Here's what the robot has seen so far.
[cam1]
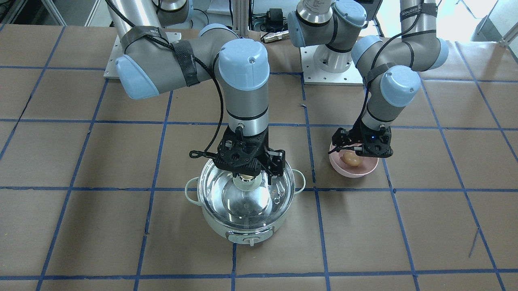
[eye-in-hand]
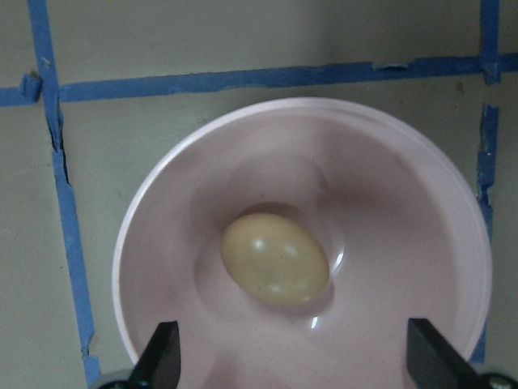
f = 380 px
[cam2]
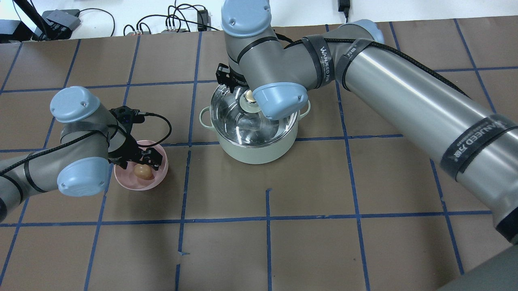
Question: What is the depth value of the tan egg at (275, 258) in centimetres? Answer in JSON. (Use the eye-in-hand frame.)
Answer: {"answer_cm": 18.0}

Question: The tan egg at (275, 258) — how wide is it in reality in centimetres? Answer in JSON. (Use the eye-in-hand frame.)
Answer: {"answer_cm": 5.4}

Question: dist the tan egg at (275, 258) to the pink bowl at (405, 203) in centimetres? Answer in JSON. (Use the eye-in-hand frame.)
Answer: {"answer_cm": 6.6}

